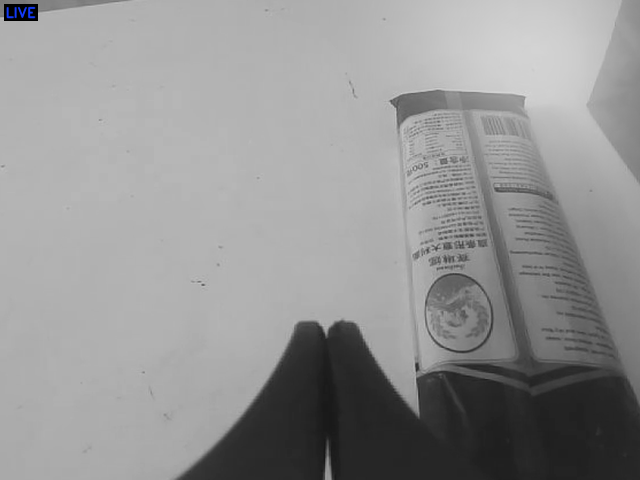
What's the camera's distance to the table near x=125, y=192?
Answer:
about 16.0 in
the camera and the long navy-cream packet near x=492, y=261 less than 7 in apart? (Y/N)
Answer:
N
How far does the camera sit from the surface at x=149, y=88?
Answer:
about 20.3 in
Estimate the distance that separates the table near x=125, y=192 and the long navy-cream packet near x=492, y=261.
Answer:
about 10.4 in
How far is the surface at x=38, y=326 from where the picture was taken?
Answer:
about 12.8 in
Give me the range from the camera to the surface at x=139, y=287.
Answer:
about 13.3 in
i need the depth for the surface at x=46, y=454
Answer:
about 10.7 in
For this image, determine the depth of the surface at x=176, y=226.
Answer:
about 14.7 in
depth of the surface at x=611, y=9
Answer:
about 20.2 in
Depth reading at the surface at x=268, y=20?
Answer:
about 23.2 in
